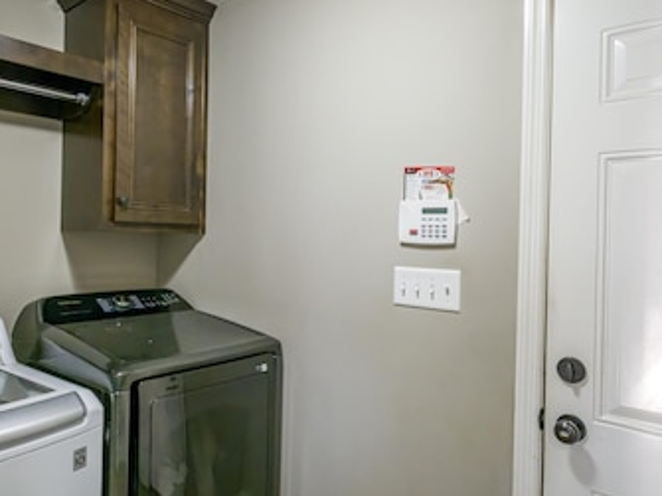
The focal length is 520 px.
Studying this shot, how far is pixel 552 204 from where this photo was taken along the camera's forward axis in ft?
4.62

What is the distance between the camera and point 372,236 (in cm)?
171

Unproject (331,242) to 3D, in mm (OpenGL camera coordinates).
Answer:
(-12, 16, -1811)

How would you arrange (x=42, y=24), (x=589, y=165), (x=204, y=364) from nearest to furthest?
(x=589, y=165)
(x=204, y=364)
(x=42, y=24)

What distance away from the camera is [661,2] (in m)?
1.29

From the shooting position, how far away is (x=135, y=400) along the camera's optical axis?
143 centimetres

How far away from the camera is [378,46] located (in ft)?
5.65

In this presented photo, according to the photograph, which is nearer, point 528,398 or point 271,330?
point 528,398

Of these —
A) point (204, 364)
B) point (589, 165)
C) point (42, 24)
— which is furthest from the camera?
point (42, 24)

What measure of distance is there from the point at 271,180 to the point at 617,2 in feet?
3.78

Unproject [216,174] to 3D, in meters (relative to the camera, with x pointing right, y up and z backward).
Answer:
(-0.49, 0.30, -2.16)

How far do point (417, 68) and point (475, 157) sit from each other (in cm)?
34

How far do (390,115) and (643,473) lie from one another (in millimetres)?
1166

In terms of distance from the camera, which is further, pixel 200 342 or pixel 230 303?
pixel 230 303

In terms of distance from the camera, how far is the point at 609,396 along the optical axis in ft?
4.33

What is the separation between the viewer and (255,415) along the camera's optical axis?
1.82 meters

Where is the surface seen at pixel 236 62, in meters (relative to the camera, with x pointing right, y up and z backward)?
(-0.40, 0.74, -2.11)

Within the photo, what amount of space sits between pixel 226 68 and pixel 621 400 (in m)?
1.78

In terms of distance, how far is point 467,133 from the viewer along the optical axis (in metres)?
1.54

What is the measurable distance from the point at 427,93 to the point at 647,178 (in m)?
0.62

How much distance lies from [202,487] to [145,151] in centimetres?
123

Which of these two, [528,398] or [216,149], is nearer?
[528,398]

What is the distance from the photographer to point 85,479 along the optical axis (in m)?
1.29
